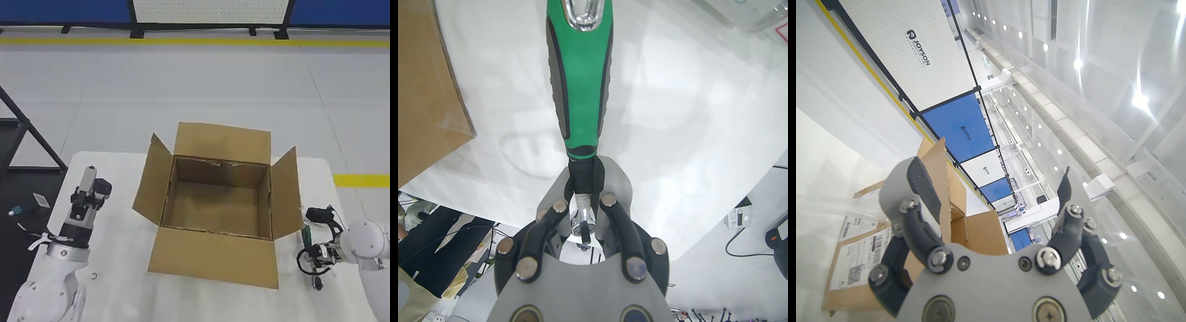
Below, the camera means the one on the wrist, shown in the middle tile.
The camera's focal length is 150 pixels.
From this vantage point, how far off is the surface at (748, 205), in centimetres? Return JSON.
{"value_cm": 74.3}
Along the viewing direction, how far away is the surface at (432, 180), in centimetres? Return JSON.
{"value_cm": 28.1}
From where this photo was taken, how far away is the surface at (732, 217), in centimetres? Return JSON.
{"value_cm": 78.7}
